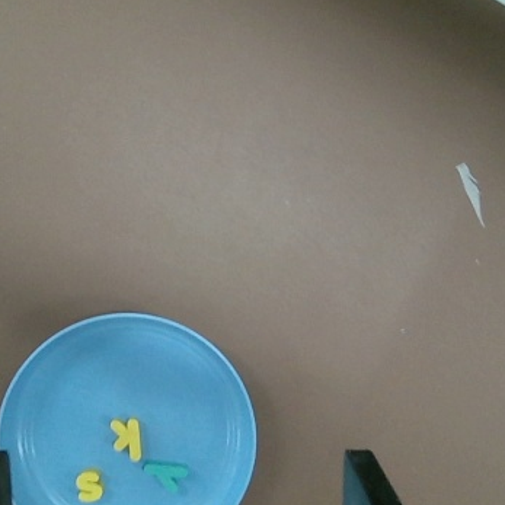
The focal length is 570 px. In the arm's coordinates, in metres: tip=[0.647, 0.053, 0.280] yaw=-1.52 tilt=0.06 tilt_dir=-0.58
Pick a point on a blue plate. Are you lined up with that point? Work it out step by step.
Blue plate: at (117, 366)
Spot straight below the gripper: (189, 312)
Offset right in the picture ≈ -0.058 m
Offset up in the picture ≈ -0.040 m
Picture right, in the arm's axes = (cos(yaw), sin(yaw)) = (cos(-1.52), sin(-1.52)) = (0.051, -0.999)
Picture up, in the arm's axes = (-sin(yaw), cos(yaw)) = (0.999, 0.051)
Move = offset right * picture right + offset up * picture up = -0.058 * (0.051, -0.999) + (-0.040) * (0.999, 0.051) = (-0.043, 0.056) m
Target = tip + move = (0.647, 0.053) + (-0.043, 0.056) = (0.604, 0.109) m
Length of the move = sqrt((-0.043)^2 + 0.056^2) = 0.071 m
Lined up (within 0.02 m)? 0.071 >= 0.02, so no
